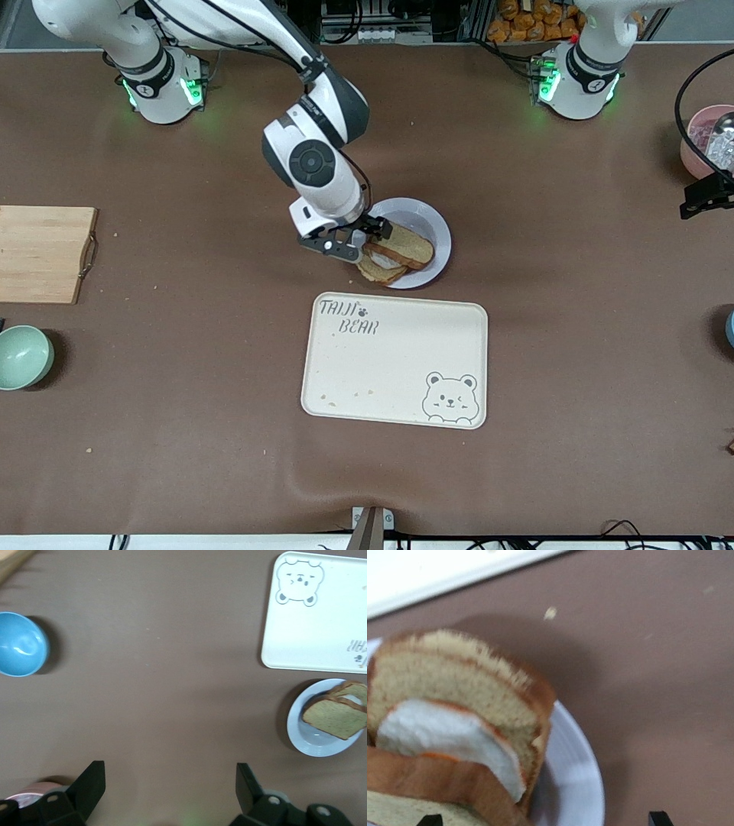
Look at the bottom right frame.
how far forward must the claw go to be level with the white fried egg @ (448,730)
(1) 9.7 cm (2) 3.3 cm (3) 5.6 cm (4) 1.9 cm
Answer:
4
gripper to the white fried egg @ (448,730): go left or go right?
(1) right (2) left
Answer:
2
